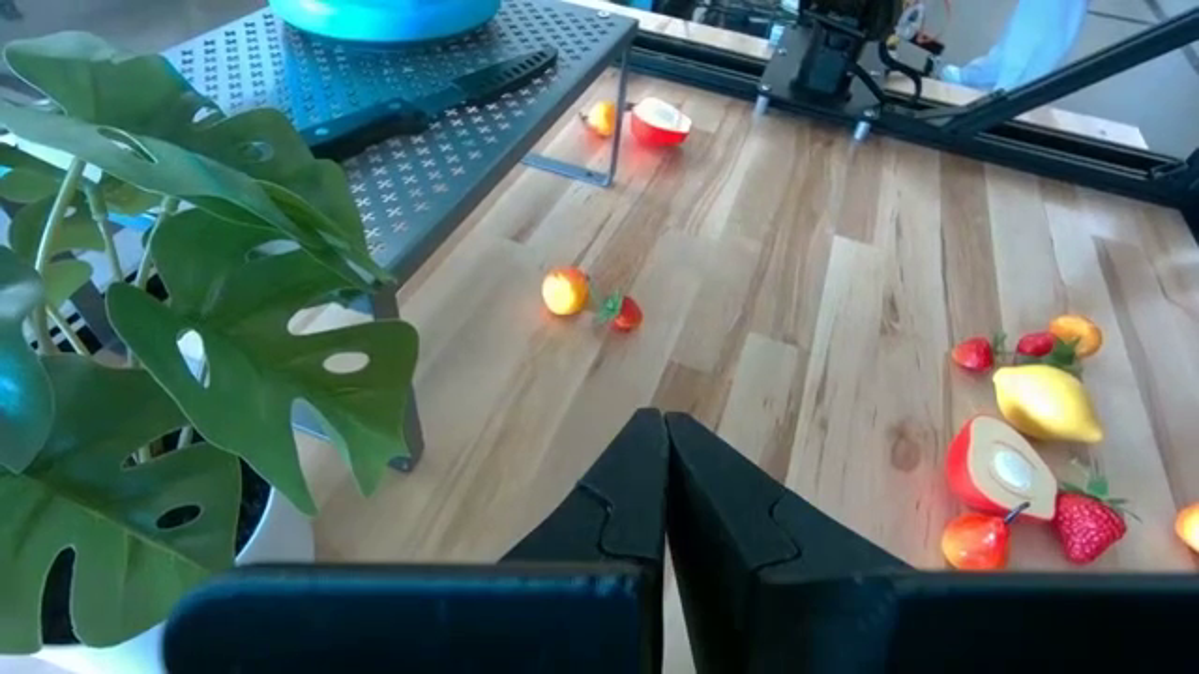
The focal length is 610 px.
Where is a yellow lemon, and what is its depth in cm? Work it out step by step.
Location: (1042, 399)
Opposite edges: (1045, 439), (1051, 368)
Apparent size = sqrt((1051 - 1045)^2 + (439 - 368)^2) = 71 px
True size ≈ 4.3 cm
Distance = focal length * true size / apparent size = 610 * 4.3 / 71 = 36.9 cm
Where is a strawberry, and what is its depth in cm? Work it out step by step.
Location: (1089, 517)
Opposite edges: (1083, 490), (1100, 555)
Apparent size = sqrt((1100 - 1083)^2 + (555 - 490)^2) = 67 px
True size ≈ 3.3 cm
Distance = focal length * true size / apparent size = 610 * 3.3 / 67 = 30.0 cm
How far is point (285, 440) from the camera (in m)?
0.145
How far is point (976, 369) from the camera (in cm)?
40.8
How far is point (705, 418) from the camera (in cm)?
36.6
